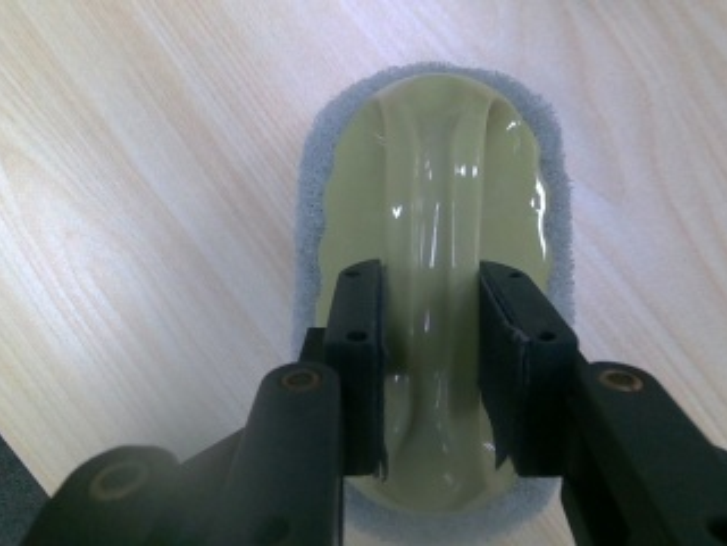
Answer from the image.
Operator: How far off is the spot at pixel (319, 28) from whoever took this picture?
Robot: Its depth is about 0.171 m.
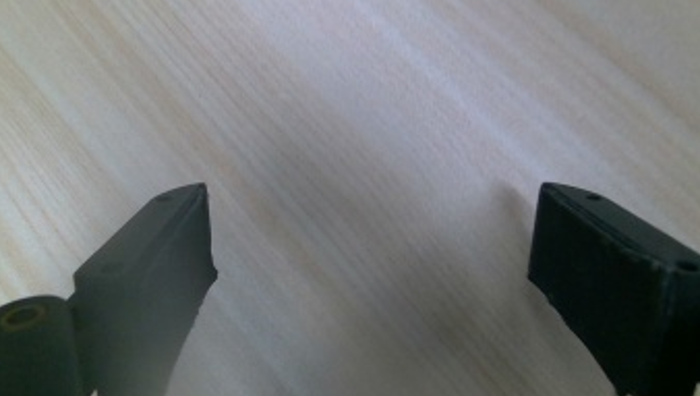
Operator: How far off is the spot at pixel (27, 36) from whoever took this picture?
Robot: Its depth is about 0.124 m.
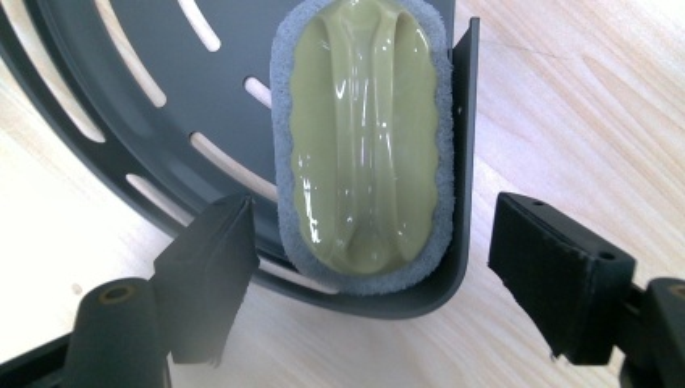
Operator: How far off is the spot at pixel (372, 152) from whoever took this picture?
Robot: Its depth is about 0.137 m.
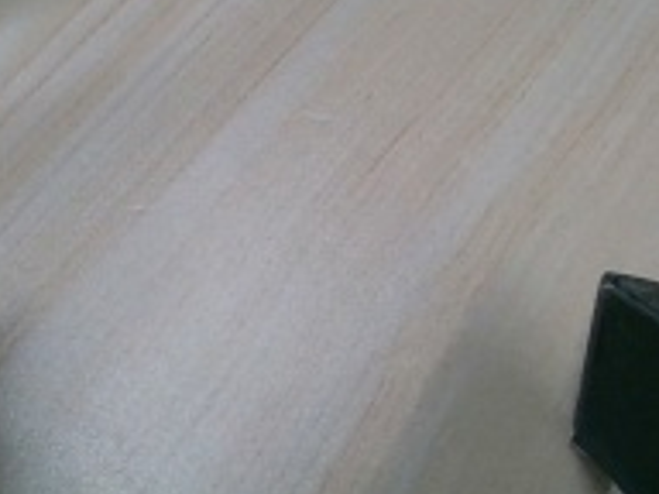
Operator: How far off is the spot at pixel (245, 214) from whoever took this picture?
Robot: Its depth is about 0.119 m.
